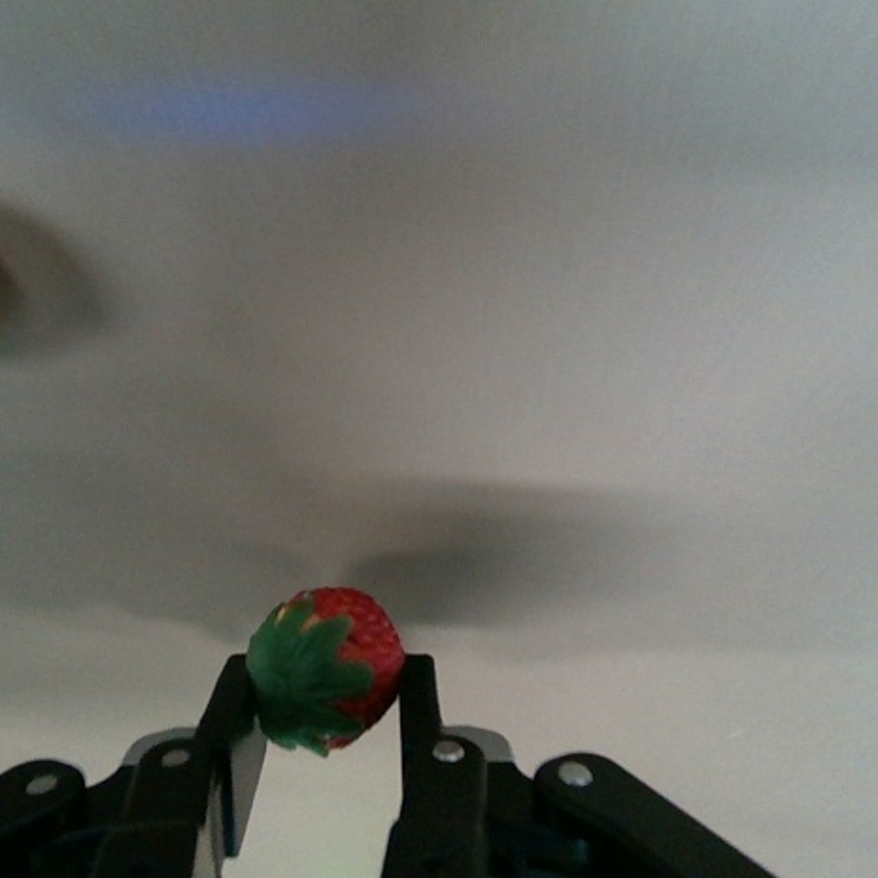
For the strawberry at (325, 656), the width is 3.0 cm.
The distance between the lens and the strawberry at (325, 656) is 13.8 cm.
